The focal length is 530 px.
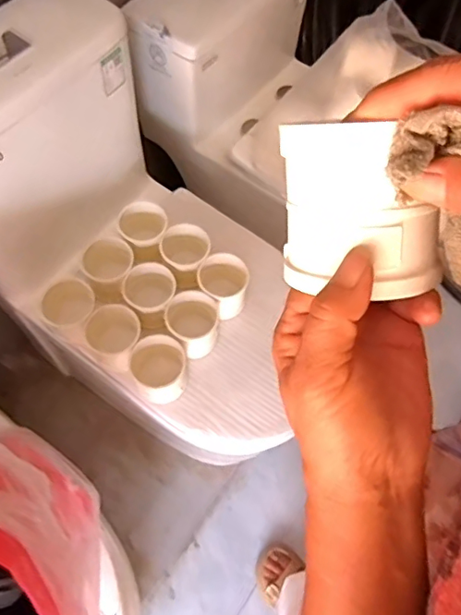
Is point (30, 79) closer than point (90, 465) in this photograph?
Yes

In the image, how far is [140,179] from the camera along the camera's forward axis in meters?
1.064

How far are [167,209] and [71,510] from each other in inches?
24.41

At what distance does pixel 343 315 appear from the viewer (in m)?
0.236

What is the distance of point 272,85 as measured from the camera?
4.260 feet

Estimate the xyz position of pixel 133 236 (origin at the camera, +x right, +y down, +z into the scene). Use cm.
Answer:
(-16.7, -12.3, 91.7)

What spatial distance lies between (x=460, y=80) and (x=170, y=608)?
4.186 feet

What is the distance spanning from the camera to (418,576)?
266mm

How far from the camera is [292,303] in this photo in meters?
0.274

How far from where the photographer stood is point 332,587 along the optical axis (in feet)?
0.844

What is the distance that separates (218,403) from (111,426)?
0.489 metres

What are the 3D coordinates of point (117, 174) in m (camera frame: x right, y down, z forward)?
(-0.217, -0.257, 1.020)

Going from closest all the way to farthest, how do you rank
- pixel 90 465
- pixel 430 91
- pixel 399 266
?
1. pixel 430 91
2. pixel 399 266
3. pixel 90 465

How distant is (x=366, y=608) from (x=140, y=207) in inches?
30.11

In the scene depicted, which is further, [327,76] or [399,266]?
[327,76]

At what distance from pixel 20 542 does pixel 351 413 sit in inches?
17.05

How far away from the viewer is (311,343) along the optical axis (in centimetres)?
24.0

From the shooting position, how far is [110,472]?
4.004ft

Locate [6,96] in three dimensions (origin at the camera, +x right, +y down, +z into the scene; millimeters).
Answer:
(-320, -303, 753)

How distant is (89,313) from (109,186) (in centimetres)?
30.3

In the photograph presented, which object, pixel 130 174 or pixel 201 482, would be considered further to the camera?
pixel 201 482

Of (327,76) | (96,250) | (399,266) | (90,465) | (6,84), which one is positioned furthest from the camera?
(90,465)

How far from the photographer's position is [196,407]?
0.844 meters
